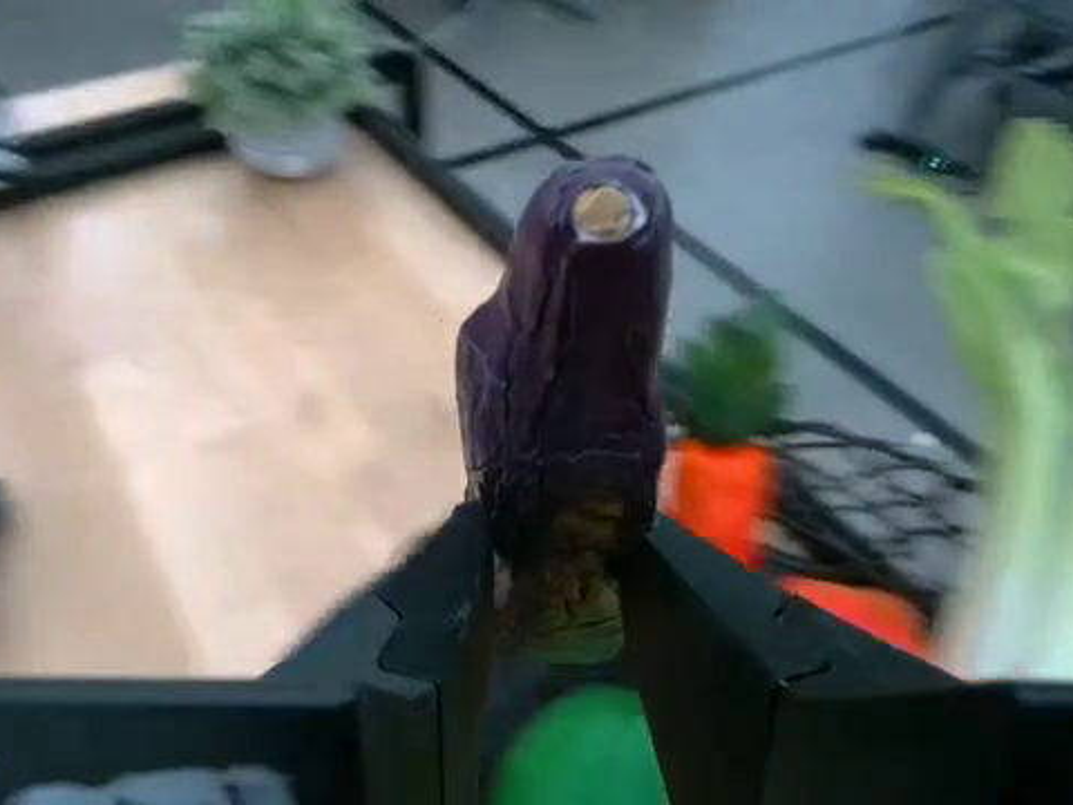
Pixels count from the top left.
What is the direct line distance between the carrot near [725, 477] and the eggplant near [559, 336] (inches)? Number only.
9.1
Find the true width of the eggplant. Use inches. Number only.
1.0
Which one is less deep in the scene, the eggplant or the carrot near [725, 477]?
eggplant
